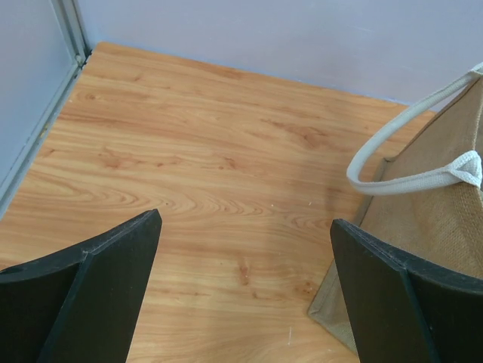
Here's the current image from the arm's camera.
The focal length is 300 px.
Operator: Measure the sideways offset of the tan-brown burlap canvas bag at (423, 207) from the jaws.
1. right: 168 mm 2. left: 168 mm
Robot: 1
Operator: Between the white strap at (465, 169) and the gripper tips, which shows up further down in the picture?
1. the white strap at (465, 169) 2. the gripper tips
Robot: 2
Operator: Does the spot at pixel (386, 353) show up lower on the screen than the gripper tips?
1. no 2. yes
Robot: 2
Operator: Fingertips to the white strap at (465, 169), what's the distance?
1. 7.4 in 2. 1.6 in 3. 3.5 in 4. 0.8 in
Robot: 1
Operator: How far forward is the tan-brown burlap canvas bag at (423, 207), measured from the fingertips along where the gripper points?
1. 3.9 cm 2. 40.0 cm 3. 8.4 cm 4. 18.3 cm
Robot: 3
